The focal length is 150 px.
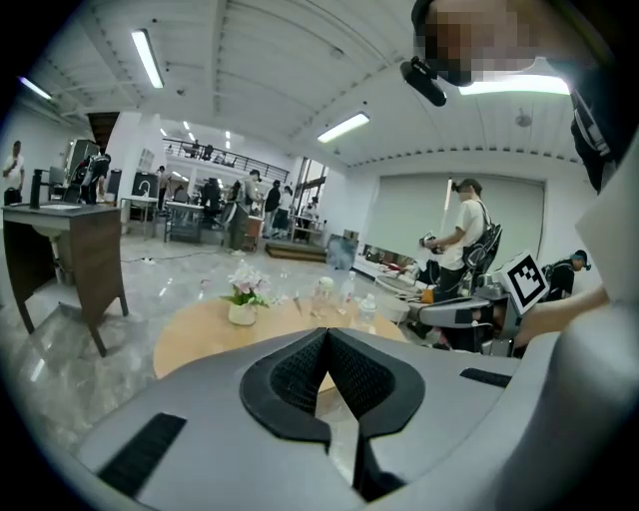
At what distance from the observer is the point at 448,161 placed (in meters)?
2.06

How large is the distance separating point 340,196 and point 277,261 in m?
2.86

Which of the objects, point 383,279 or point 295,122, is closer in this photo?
point 383,279

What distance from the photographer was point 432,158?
7.537 ft

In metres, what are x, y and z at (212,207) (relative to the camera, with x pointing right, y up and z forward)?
(-2.662, 1.137, 3.080)

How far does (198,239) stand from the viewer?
2712mm

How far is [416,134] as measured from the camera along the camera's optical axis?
6.416 ft

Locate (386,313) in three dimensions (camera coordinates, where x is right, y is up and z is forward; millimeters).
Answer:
(731, -683, 1582)

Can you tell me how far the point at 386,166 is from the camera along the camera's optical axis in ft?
10.52

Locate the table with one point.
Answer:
[190, 339]

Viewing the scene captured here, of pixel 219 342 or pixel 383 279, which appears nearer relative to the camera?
pixel 219 342

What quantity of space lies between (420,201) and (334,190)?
2731 mm

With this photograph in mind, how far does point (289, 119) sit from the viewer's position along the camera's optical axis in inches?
94.46

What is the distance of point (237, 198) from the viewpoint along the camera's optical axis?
7.866 feet

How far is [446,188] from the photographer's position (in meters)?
2.34

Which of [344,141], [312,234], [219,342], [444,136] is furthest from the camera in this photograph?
[312,234]

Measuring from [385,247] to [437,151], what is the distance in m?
2.32

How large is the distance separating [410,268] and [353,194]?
256.2 centimetres
